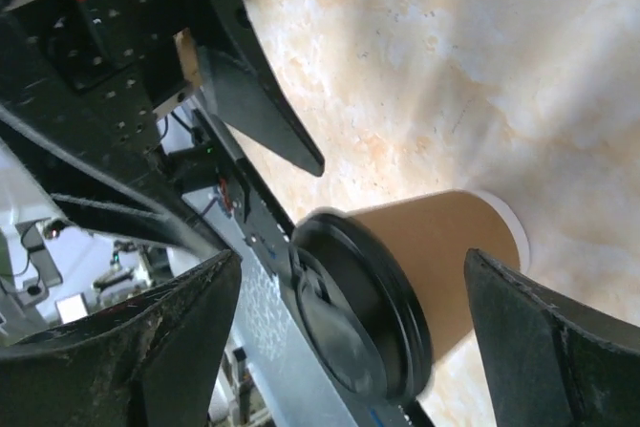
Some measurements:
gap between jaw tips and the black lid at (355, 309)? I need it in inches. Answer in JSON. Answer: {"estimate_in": 0.7}
